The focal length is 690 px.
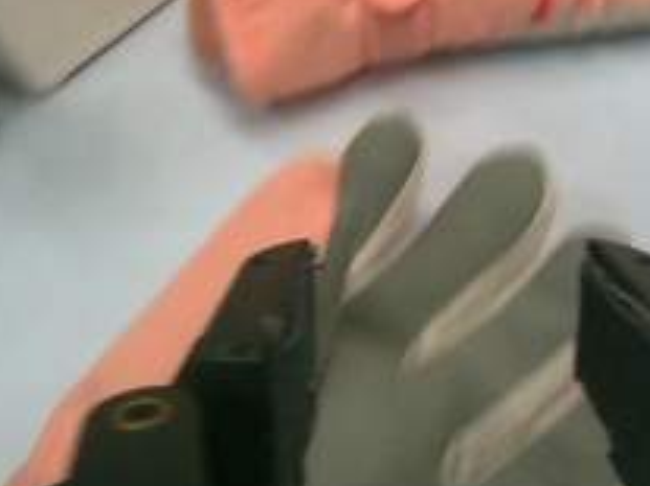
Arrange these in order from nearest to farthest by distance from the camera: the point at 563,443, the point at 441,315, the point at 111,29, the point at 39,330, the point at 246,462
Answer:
the point at 246,462 < the point at 563,443 < the point at 441,315 < the point at 39,330 < the point at 111,29

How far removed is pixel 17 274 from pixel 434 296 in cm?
13.5

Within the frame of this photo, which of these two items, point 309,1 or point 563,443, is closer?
point 563,443

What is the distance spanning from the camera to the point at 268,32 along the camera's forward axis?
0.22 meters

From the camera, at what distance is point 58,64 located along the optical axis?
272 millimetres

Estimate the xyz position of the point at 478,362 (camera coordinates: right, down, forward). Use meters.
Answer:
(0.040, 0.031, 0.174)

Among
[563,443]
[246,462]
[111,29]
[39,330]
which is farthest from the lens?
[111,29]

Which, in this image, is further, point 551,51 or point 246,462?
point 551,51

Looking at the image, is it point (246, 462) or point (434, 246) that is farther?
point (434, 246)

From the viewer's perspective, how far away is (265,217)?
0.21 m

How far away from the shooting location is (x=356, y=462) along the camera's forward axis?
0.17 metres

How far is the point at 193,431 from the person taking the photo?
6.6 cm

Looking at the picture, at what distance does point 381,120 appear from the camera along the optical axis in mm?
228

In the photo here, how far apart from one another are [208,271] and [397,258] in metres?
0.06

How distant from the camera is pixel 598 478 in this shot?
0.495 feet

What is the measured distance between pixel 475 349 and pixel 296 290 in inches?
3.89

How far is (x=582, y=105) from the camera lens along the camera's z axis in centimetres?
21.6

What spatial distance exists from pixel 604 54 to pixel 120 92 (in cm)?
17.7

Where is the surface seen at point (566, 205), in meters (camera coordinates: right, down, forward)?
(0.072, -0.011, 0.197)

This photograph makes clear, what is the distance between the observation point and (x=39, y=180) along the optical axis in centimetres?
25.1

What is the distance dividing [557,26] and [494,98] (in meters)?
0.03

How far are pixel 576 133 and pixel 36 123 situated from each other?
0.641ft

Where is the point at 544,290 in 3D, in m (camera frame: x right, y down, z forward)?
(0.060, 0.013, 0.181)
